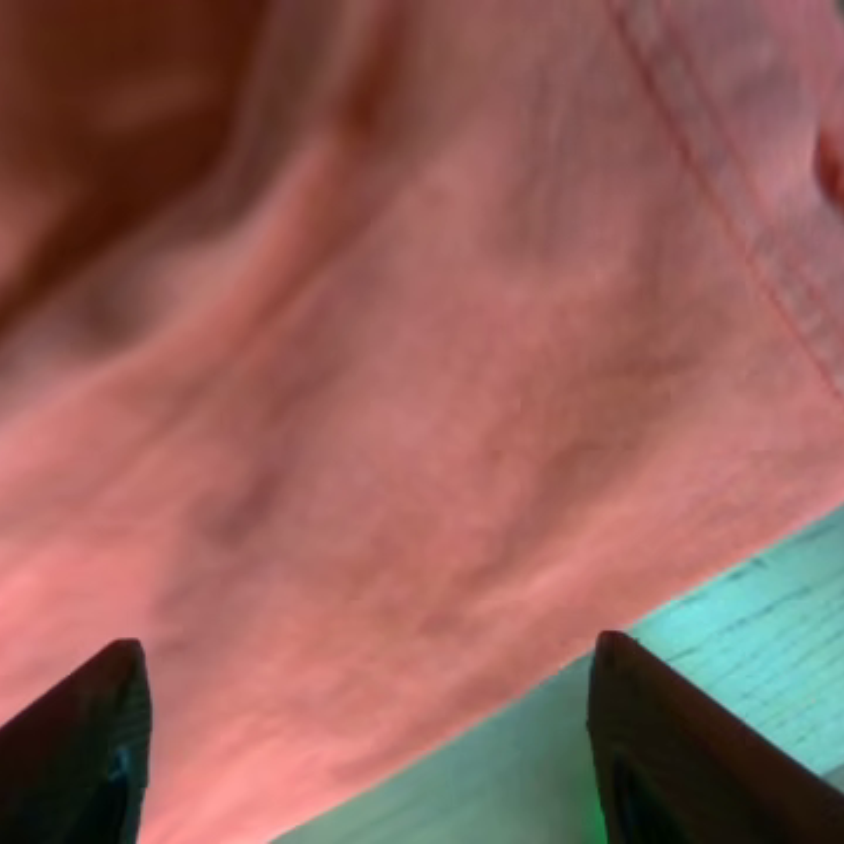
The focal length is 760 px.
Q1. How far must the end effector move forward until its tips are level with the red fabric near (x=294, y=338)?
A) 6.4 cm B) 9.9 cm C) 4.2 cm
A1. A

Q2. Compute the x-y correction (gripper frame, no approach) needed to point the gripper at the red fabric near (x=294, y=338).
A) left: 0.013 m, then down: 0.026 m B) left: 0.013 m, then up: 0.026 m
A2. B

